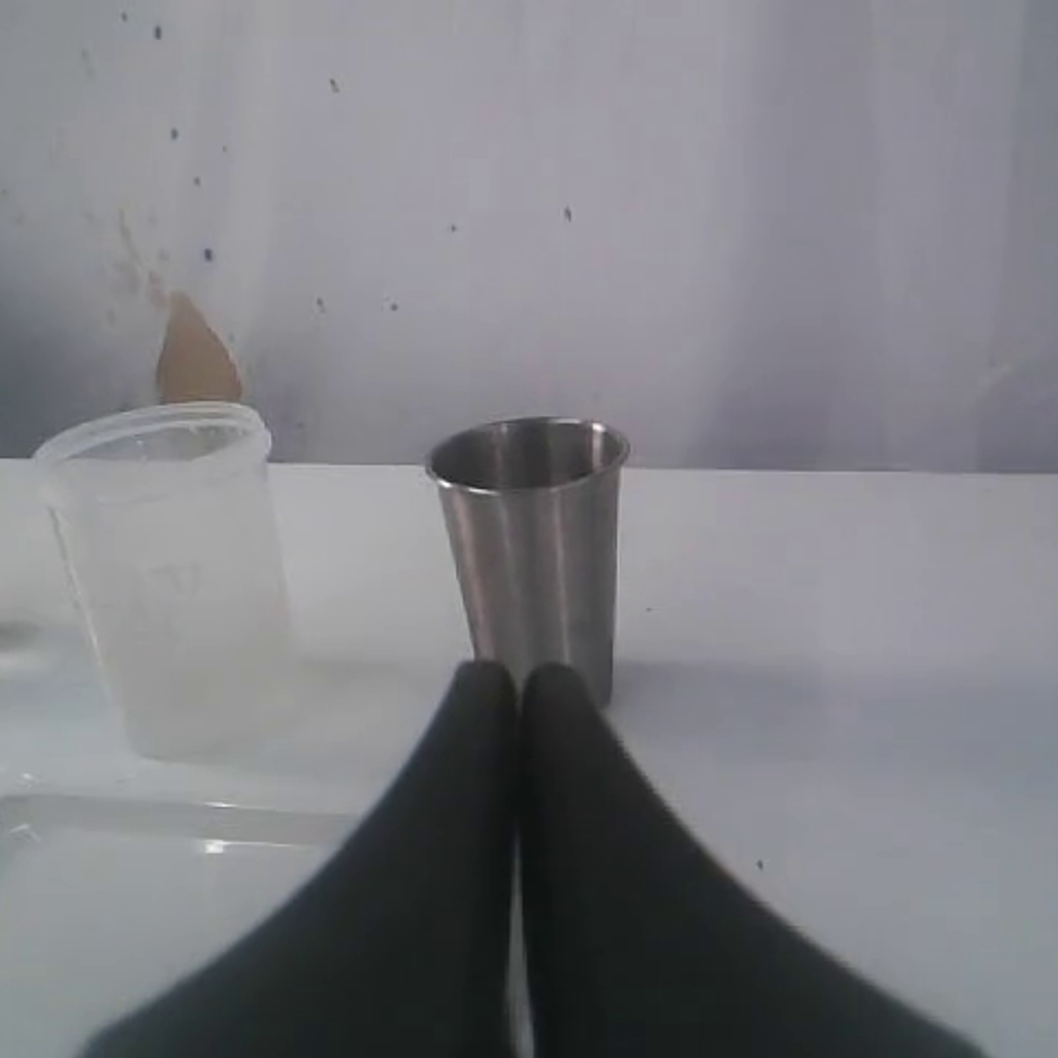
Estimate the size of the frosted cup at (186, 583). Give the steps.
Actual span ≈ 16.5 cm
Edge pixels: (143, 410), (226, 744)
Apparent span = √((226 − 143)² + (744 − 410)²) = 344 px
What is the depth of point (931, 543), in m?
0.64
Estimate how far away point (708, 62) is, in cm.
71.3
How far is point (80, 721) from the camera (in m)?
0.54
